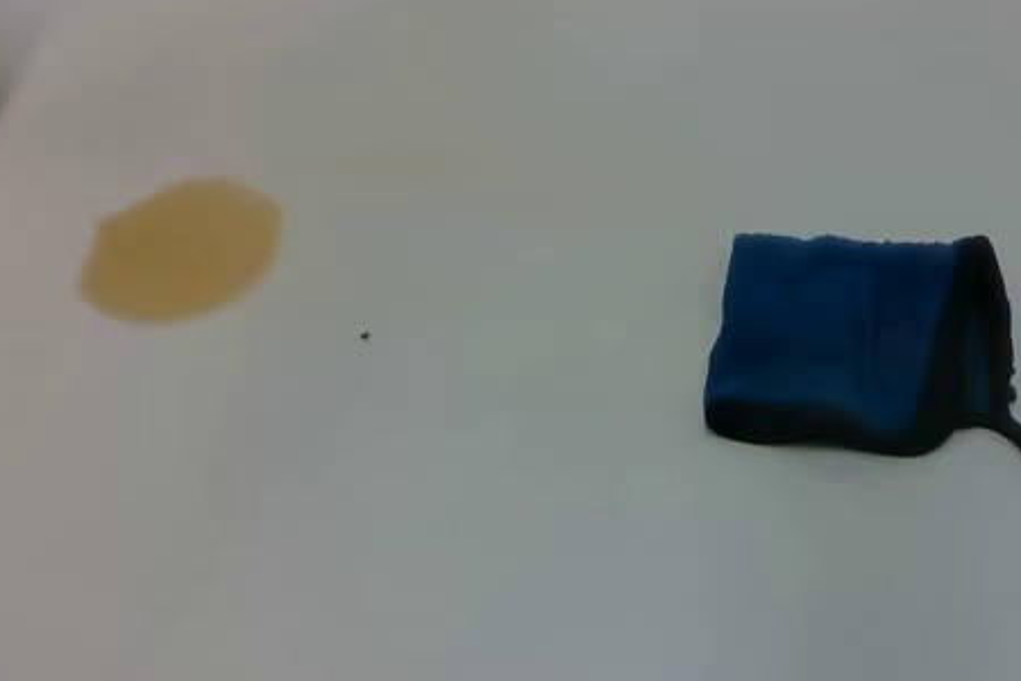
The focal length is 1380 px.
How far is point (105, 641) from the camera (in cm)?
51.1
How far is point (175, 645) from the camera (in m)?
0.510
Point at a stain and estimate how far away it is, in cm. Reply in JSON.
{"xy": [191, 246], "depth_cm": 61.6}
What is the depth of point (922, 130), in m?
0.661
